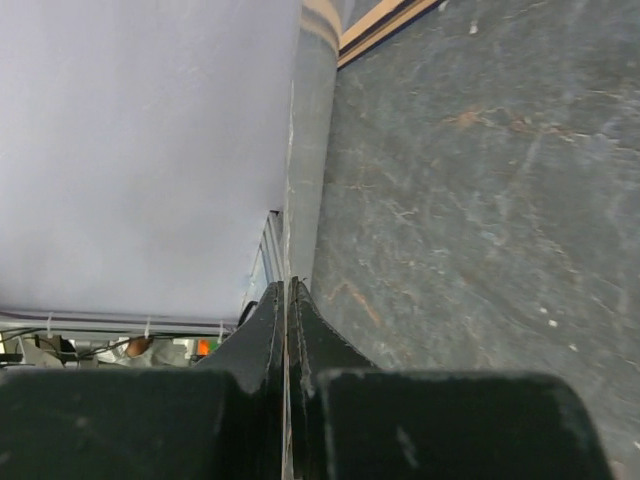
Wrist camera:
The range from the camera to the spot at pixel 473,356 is 25 centimeters.
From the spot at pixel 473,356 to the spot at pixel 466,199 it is 9 centimeters.
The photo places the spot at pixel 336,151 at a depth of 47 centimeters.
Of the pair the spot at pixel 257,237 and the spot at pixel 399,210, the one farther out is the spot at pixel 257,237.
